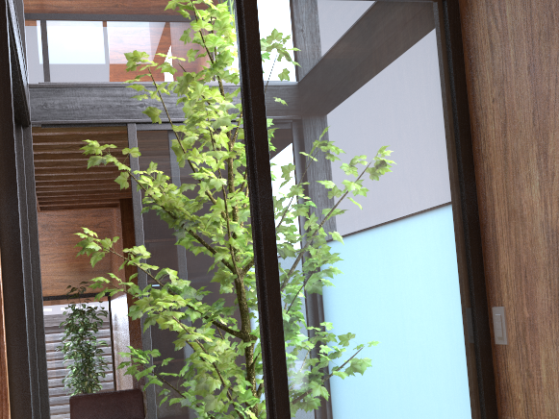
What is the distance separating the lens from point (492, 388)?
112 inches

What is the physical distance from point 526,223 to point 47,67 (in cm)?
302

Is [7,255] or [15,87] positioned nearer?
[7,255]

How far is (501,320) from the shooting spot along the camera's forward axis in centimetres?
278

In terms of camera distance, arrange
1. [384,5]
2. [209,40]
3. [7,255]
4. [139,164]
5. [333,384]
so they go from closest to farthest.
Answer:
1. [7,255]
2. [333,384]
3. [384,5]
4. [209,40]
5. [139,164]

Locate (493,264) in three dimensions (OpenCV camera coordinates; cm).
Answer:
(72, 19, 283)

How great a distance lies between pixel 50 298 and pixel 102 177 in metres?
4.47

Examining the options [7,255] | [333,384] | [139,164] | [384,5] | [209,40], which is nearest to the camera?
[7,255]

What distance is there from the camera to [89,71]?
477 centimetres

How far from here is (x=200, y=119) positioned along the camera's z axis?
3.25m

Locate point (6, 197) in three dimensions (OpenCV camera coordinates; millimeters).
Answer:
(-815, -34, 2590)

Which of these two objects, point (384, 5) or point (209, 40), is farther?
point (209, 40)

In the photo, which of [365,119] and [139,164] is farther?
[139,164]

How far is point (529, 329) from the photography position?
2620mm

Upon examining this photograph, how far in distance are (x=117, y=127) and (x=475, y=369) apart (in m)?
2.90

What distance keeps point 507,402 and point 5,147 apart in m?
1.79

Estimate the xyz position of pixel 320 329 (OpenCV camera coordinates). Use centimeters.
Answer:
(13, 39, 275)

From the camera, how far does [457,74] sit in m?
2.96

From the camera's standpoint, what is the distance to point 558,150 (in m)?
2.43

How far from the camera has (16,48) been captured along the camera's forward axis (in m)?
3.37

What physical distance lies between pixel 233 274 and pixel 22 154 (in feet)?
4.86

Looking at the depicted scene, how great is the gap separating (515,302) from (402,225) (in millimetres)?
450

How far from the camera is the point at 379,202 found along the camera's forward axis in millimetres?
2853
